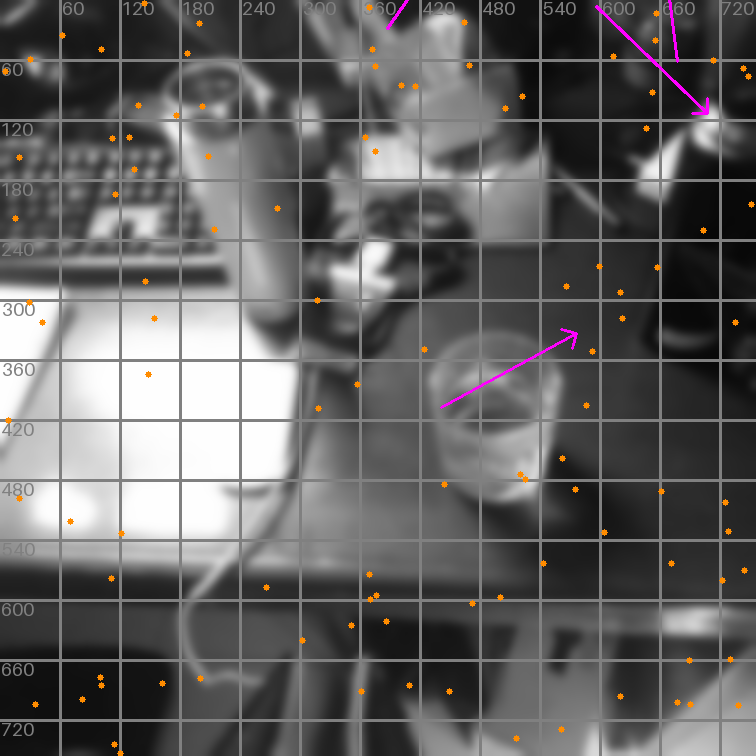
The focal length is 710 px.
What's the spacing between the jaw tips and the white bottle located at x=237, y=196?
43.9 cm
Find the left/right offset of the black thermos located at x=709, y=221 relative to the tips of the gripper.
right 19.2 cm
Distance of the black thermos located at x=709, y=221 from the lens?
43.2 cm
